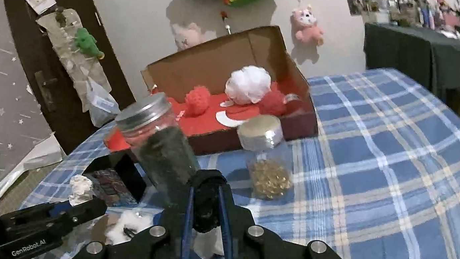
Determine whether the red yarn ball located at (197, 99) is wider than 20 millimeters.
yes
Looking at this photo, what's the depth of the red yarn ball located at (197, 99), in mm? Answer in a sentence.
Relative to the camera, the red yarn ball located at (197, 99) sits at a depth of 416 millimeters.
